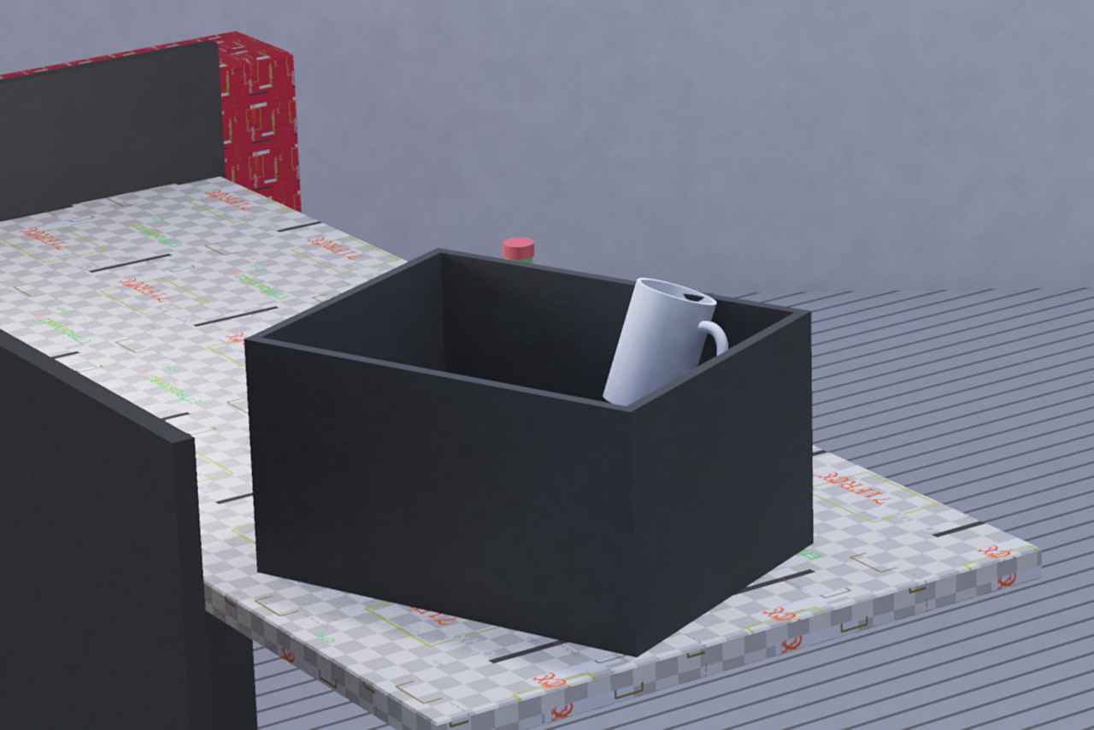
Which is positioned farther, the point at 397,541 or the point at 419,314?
the point at 419,314

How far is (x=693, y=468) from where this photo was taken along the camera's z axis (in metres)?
3.593

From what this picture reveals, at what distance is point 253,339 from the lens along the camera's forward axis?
369.8 centimetres

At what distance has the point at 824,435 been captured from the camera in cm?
662.4

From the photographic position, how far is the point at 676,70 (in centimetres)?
719.1

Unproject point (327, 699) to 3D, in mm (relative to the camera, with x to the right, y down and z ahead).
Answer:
(-296, 452, 5703)

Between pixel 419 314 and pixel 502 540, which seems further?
pixel 419 314

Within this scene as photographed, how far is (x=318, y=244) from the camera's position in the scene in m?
4.699

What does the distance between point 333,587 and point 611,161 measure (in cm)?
357.7

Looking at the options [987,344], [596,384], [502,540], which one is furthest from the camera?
[987,344]

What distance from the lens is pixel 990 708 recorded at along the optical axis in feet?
18.401

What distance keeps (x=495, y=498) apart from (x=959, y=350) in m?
3.472

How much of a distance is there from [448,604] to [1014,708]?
2.085 m

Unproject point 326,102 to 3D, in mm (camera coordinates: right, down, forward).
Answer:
(-378, -450, 7238)

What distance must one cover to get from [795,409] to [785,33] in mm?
3489

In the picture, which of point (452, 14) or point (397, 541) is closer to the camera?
point (397, 541)

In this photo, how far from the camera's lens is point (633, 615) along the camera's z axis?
139.79 inches

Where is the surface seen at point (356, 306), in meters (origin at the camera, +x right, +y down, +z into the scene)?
(-0.172, -0.053, 3.821)

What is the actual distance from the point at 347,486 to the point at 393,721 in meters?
0.263

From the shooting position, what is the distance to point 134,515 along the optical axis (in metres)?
3.306

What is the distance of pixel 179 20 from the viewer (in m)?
7.203

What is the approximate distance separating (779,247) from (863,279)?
0.158m

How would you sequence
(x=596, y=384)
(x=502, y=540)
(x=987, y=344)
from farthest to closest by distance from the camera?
(x=987, y=344) → (x=596, y=384) → (x=502, y=540)
